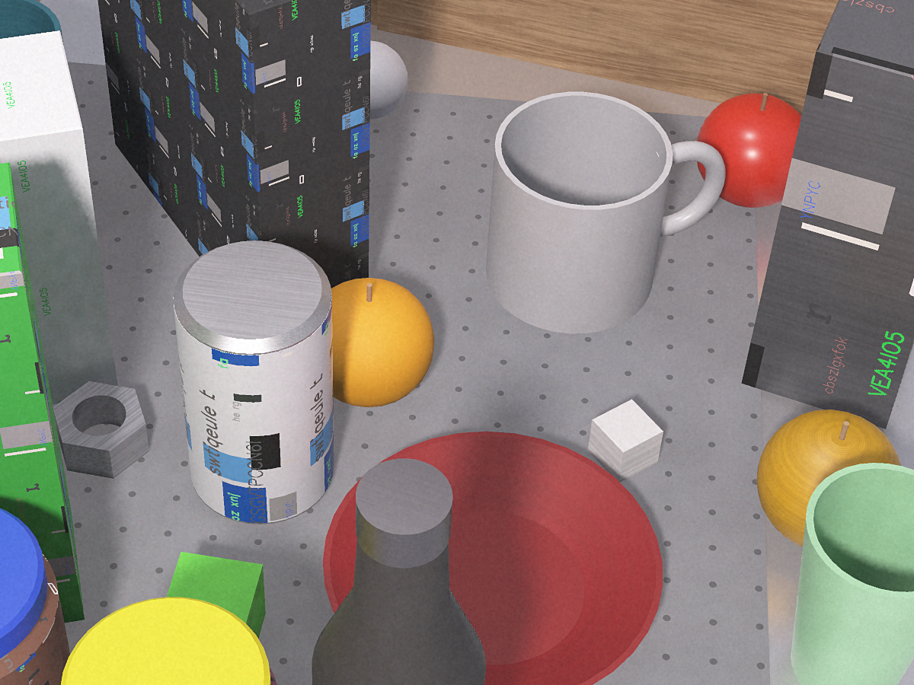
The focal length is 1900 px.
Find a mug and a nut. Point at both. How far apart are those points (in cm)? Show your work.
Mug: pixel (580, 244), depth ≈ 90.6 cm
Nut: pixel (96, 412), depth ≈ 89.3 cm
Gap in the image plane ≈ 24.1 cm
Depth gap = 90.6 - 89.3 = 1.3 cm
Total distance = √(gap in the image plane² + depth gap²) = √(24.1² + 1.3²) = 24.1 cm
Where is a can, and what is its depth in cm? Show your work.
Pixel: (257, 380)
Edges: (181, 383), (332, 381)
Size in the image = √((332 - 181)² + (383 - 381)²) = 151 px
Actual size ≈ 6.4 cm
Depth = focal length × actual size / size in the image = 1900 × 6.4 / 151 = 80.5 cm
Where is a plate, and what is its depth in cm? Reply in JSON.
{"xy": [532, 556], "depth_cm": 85.2}
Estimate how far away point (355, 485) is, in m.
0.852
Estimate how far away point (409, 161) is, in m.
1.035
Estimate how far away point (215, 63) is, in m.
0.847
